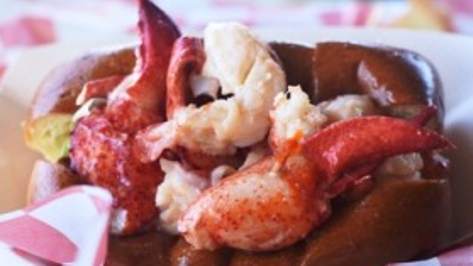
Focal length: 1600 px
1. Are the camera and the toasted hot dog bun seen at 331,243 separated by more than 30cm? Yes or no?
yes
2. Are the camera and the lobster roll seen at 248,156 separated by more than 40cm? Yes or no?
yes
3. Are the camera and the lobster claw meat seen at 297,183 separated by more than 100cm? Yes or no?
no
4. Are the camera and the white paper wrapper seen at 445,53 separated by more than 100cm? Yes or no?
no
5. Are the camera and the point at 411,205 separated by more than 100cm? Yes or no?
no
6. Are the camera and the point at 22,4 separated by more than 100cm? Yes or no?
no
